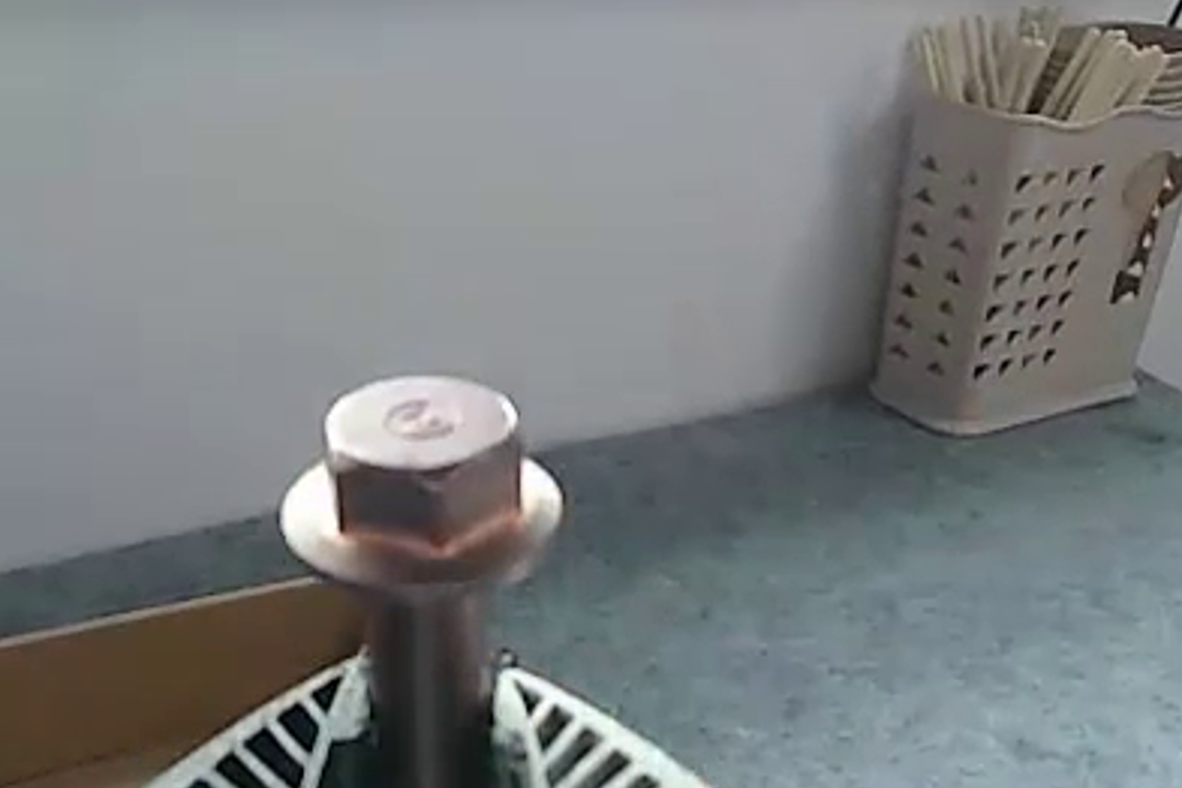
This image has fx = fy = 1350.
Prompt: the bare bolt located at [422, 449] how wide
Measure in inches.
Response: 0.6 inches

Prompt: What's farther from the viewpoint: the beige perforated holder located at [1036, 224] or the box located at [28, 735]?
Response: the beige perforated holder

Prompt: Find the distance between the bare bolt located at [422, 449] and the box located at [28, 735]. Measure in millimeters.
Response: 347 millimeters

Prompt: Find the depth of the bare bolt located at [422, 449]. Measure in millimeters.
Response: 98 millimeters

